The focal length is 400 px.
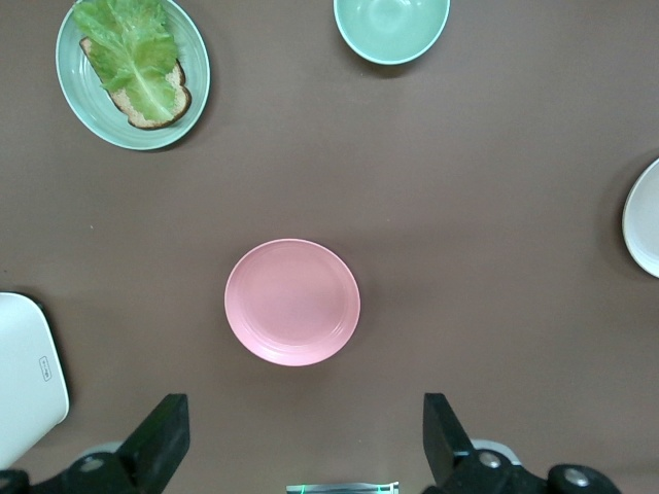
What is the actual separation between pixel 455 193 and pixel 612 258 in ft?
0.827

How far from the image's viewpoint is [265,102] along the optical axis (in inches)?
21.16

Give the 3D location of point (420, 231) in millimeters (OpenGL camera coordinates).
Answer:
(126, 30, -574)

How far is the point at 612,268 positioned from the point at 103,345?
787 mm

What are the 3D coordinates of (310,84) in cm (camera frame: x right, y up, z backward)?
(-3.0, 22.2, -53.1)

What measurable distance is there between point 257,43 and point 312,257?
29.7cm

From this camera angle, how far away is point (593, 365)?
0.617 metres

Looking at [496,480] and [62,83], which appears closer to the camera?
[496,480]

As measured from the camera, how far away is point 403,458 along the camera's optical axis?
0.668 meters

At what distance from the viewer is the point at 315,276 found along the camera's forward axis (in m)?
0.593

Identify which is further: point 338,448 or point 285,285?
point 338,448

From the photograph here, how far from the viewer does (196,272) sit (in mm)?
599

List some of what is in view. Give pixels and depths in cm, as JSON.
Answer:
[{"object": "pink plate", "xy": [293, 301], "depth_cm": 60.5}]

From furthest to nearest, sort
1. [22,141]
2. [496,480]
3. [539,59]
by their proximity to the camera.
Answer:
[22,141], [539,59], [496,480]

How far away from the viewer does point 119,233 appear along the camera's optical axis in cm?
58.7

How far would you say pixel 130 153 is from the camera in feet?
1.834

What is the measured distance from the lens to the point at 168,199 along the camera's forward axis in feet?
1.881

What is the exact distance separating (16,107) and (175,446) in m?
0.621
